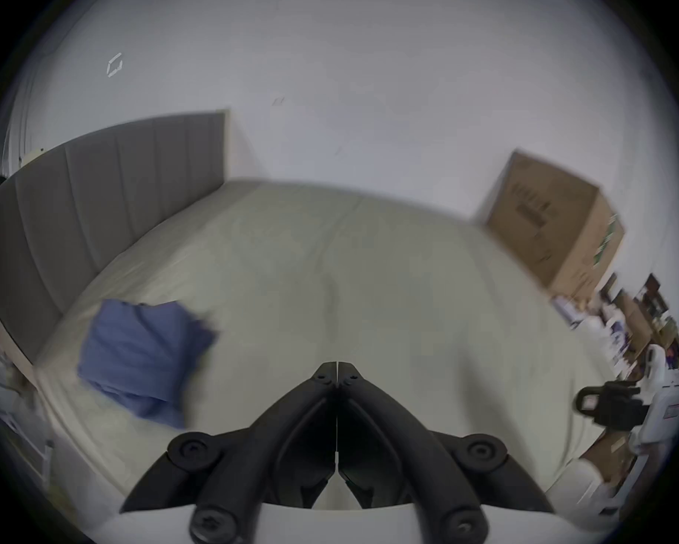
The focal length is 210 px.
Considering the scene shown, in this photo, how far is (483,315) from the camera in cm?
40.5

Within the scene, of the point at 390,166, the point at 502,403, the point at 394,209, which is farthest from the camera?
the point at 390,166

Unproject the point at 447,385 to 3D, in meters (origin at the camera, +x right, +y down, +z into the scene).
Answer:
(0.165, 0.174, 0.266)

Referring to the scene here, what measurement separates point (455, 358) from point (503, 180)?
45.35 inches

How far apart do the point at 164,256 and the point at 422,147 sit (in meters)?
1.082

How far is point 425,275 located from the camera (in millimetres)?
478

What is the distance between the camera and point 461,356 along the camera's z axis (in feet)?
1.020

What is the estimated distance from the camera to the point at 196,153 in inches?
25.14

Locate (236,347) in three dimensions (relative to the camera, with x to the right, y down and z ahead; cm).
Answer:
(-14.3, 10.4, 25.6)

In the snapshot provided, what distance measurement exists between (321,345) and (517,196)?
117.1 cm

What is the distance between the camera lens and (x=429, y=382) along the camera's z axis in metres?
0.268

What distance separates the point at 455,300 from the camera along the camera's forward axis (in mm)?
425

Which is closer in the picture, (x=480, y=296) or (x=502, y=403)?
(x=502, y=403)

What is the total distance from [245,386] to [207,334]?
99 millimetres

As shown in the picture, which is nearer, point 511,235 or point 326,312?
point 326,312

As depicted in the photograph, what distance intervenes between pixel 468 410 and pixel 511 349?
207 millimetres

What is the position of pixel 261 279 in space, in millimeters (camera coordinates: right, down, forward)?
(-141, 14, 366)

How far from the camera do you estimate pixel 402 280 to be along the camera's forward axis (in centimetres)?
44.4

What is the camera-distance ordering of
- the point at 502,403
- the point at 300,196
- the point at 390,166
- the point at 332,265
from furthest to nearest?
the point at 390,166, the point at 300,196, the point at 332,265, the point at 502,403

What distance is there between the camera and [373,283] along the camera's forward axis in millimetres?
415

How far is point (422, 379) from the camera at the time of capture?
27.1cm

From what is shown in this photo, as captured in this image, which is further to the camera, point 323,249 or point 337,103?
point 337,103

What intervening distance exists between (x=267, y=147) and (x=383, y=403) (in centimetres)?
110.5
